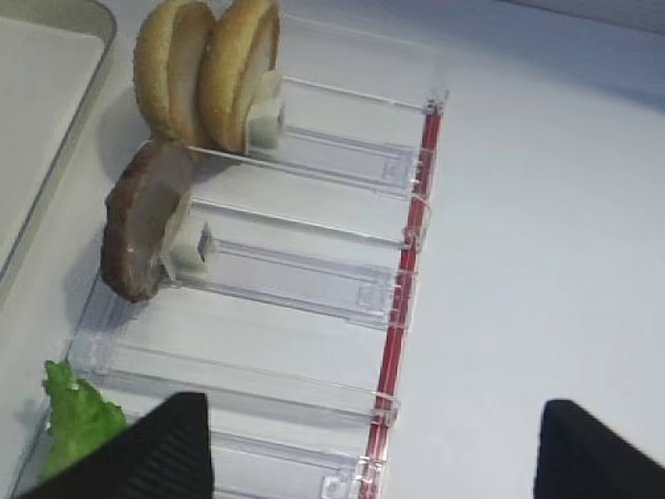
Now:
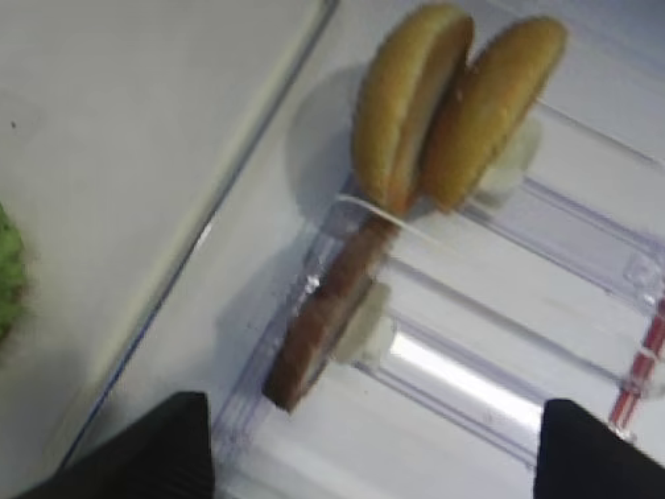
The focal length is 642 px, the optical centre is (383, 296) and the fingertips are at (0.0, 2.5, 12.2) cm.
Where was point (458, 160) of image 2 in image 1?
[217, 86]
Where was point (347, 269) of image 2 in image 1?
[144, 157]
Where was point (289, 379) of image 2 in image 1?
[118, 246]
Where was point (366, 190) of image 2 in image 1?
[155, 127]
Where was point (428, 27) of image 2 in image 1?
[173, 4]
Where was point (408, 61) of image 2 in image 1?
[162, 24]
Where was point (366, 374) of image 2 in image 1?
[201, 290]
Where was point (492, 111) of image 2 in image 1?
[231, 46]
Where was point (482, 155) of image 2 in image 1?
[232, 78]
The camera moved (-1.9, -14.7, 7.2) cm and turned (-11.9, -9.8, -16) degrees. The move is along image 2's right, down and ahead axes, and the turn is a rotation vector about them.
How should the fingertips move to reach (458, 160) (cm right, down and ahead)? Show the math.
Same point in image 1: (217, 86)
Lens distortion: small
With the camera's turn undone = (217, 86) rotated by (11.9, 9.8, 16) degrees = (406, -93)
Shift in y = -93 - 160 = -253 px
Pixels from centre = -93 - 296 = -389 px
Depth = (focal length × move down - pixels from centre × move ahead) / shift = (642 × (-14.7) - (-389) × 7.2) / (-253) = (-9437.4 - (-2800.8)) / (-253) = -6636.6 / (-253) = 26.2 cm
Right of the camera = (x - centre x) × depth / focal length = (458 - 383) × 26.2 / 642 = 3.1 cm
Down from the camera = (y - centre y) × depth / focal length = (160 - 296) × 26.2 / 642 = -5.6 cm
From the fingertips = (right, down, depth) - fingertips = (3.1, -5.6, 26.2) - (0.0, 2.5, 12.2) = (3.1, -8.1, 14.0) cm
Between the fingers? no
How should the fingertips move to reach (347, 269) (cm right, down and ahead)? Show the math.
Same point in image 1: (144, 157)
Lens distortion: small
With the camera's turn undone = (144, 157) rotated by (11.9, 9.8, 16) degrees = (315, -30)
Shift in y = -30 - 269 = -299 px
Pixels from centre = -30 - 296 = -326 px
Depth = (focal length × move down - pixels from centre × move ahead) / shift = (642 × (-14.7) - (-326) × 7.2) / (-299) = (-9437.4 - (-2347.2)) / (-299) = -7090.2 / (-299) = 23.7 cm
Right of the camera = (x - centre x) × depth / focal length = (347 - 383) × 23.7 / 642 = -1.3 cm
Down from the camera = (y - centre y) × depth / focal length = (269 - 296) × 23.7 / 642 = -1.0 cm
From the fingertips = (right, down, depth) - fingertips = (-1.3, -1.0, 23.7) - (0.0, 2.5, 12.2) = (-1.3, -3.5, 11.5) cm
Between the fingers? no
